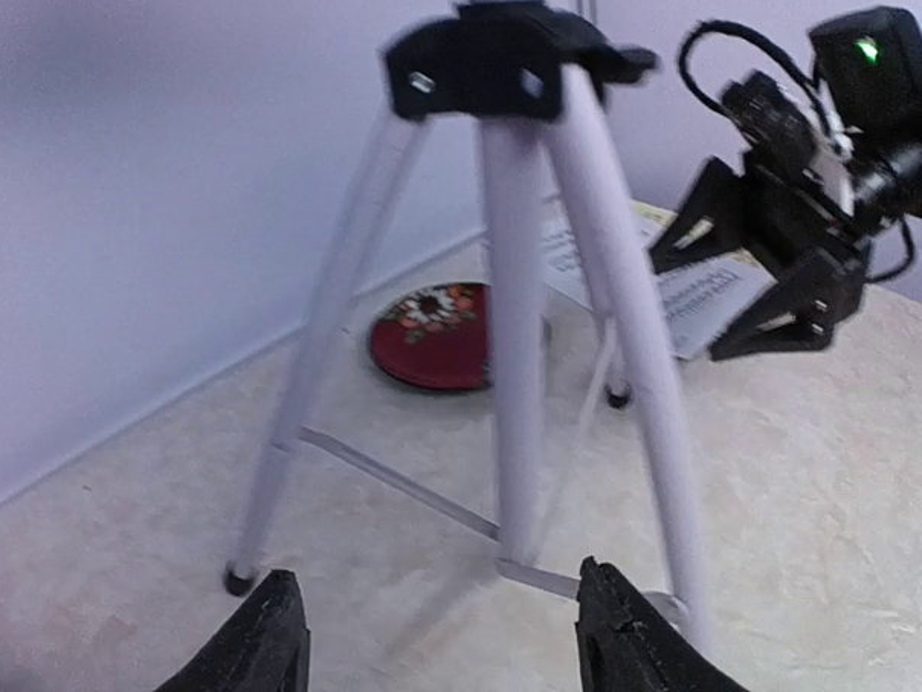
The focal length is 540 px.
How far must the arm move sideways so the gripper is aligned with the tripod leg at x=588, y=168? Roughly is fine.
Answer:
Right 36 mm
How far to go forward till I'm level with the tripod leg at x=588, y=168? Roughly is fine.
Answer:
65 mm
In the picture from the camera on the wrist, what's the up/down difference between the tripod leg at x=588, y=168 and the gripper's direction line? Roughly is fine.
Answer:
Up 67 mm
